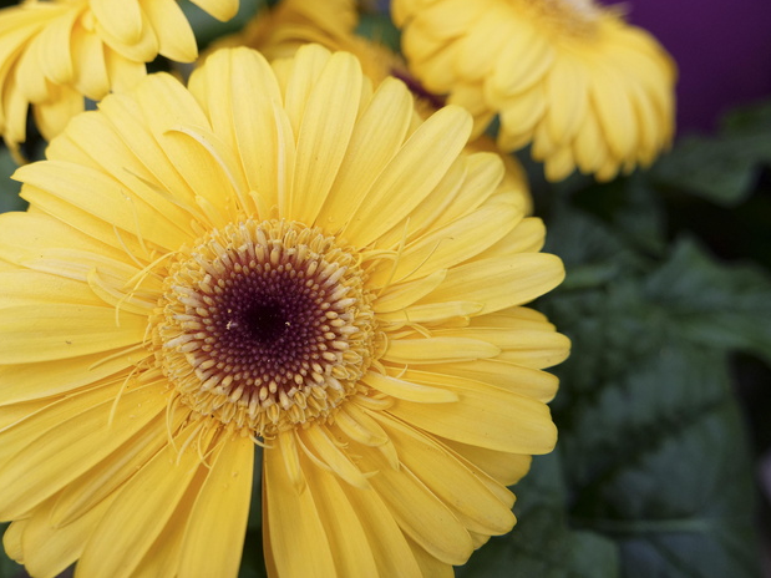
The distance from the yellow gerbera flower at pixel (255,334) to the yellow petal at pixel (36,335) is 35 millimetres.
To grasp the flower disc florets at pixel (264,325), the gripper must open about 33 millimetres.
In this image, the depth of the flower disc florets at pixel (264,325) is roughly 167 millimetres.
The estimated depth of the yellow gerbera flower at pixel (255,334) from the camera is 166 millimetres.
